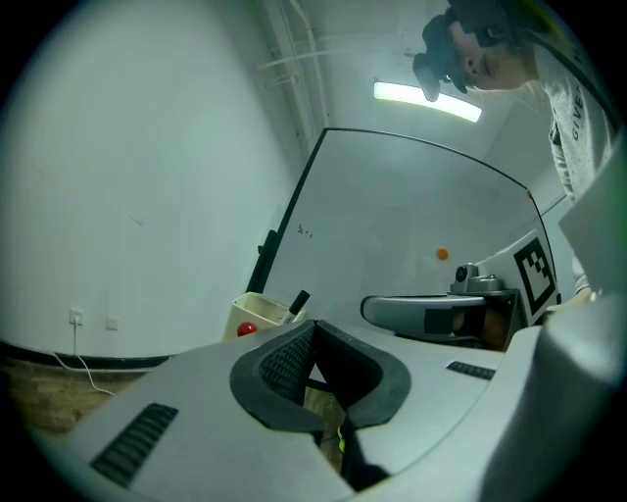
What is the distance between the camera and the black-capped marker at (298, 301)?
The depth of the black-capped marker at (298, 301) is 23.7 centimeters.
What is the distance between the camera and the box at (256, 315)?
The depth of the box at (256, 315) is 23.5 centimeters.
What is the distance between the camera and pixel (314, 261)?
The depth of pixel (314, 261) is 36.8 centimeters.
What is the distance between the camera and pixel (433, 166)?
The depth of pixel (433, 166) is 45.6 centimeters.
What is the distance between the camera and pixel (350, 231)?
The depth of pixel (350, 231) is 38.7 centimeters.
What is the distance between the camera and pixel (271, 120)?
The depth of pixel (271, 120) is 162.2 centimeters.
